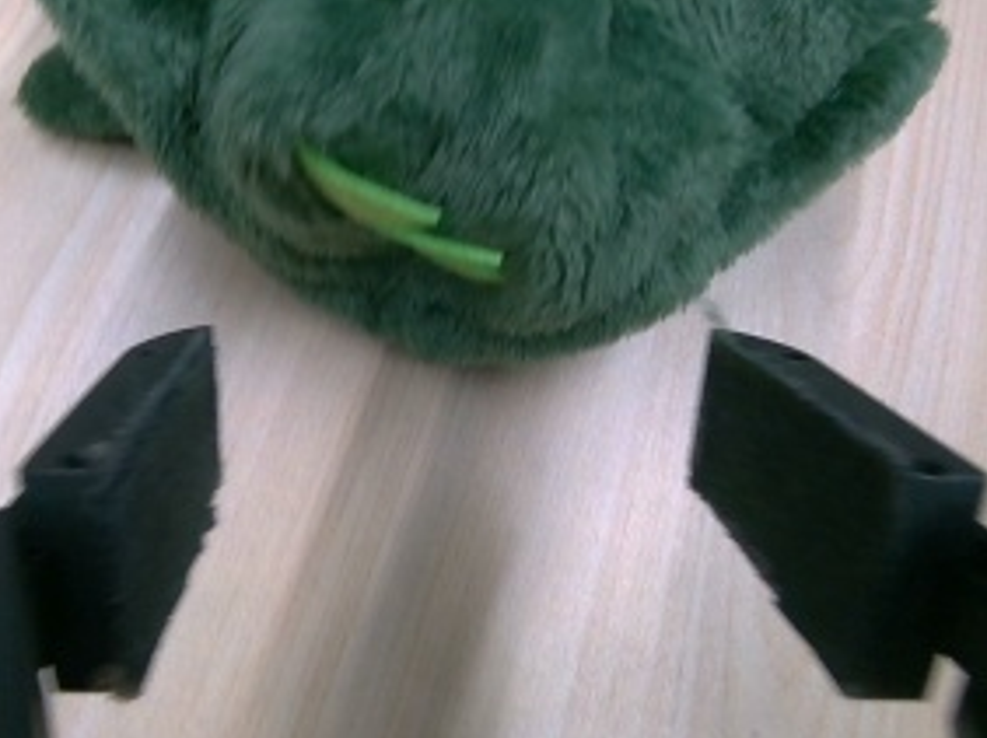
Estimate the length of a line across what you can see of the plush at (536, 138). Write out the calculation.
True size ≈ 15.3 cm
Opposite edges: (92, 138), (883, 138)
Size in the image = 883 - 92 = 791 px
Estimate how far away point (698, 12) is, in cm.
11.2
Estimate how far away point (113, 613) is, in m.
0.069
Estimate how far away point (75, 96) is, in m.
0.160
